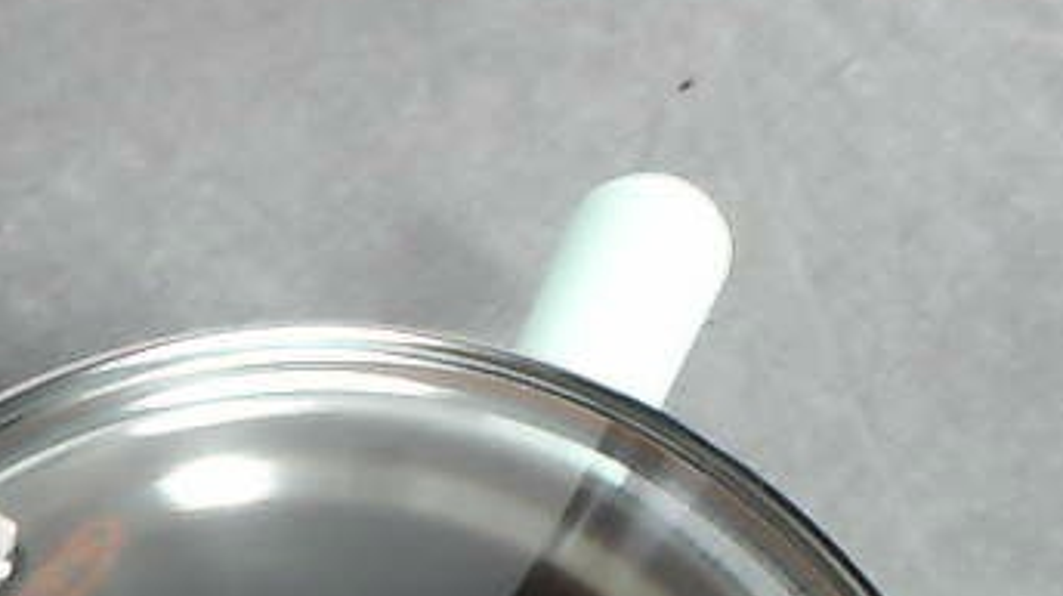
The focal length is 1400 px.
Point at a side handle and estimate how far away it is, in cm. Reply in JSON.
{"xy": [631, 267], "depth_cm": 26.0}
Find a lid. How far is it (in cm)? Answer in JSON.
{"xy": [156, 560], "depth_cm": 18.3}
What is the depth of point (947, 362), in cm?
40.0
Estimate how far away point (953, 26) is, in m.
0.459
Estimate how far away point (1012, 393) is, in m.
0.397
